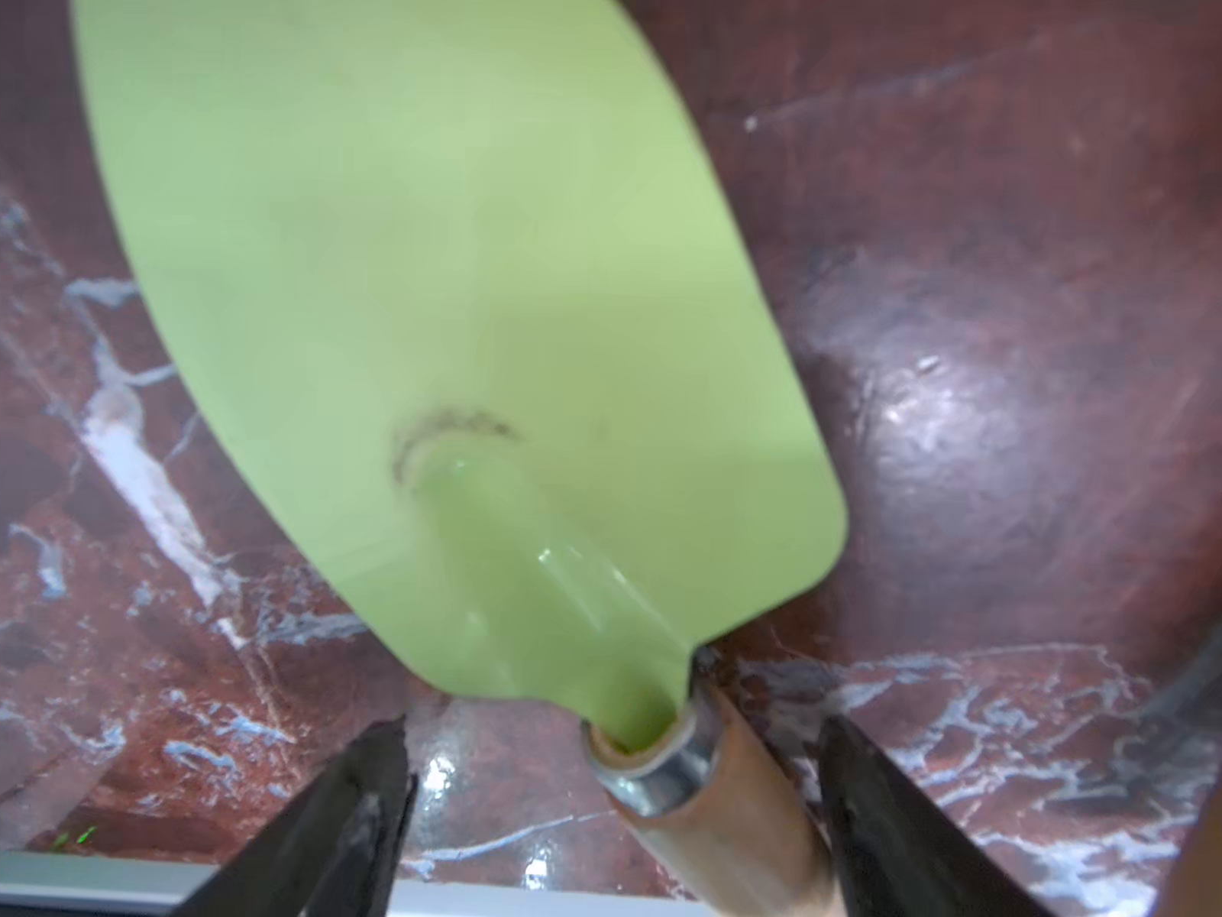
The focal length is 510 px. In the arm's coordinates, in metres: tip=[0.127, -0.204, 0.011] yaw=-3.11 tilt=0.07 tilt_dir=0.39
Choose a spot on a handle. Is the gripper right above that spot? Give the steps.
Handle: pixel (706, 800)
Where the gripper would land: (611, 723)
Gap right in the picture ≈ 0.015 m
Gap up in the picture ≈ 0.009 m, ignoring height (the point only appears below the landing spot because of the viewpoint)
Picture right, in the arm's axes = (cos(yaw), sin(yaw)) = (cos(-3.11), sin(-3.11)) = (-1.000, -0.032)
Picture up, in the arm's axes = (-sin(yaw), cos(yaw)) = (0.032, -1.000)
Move = gap right · picture right + gap up · picture up = 0.015 · (-1.000, -0.032) + 0.009 · (0.032, -1.000) = (-0.015, -0.009) m
Target = tip + move = (0.127, -0.204) + (-0.015, -0.009) = (0.112, -0.213) m
Length of the move = √((-0.015)² + (-0.009)²) = 0.017 m
Lined up (within 0.02 m)? 0.017 < 0.02, so yes
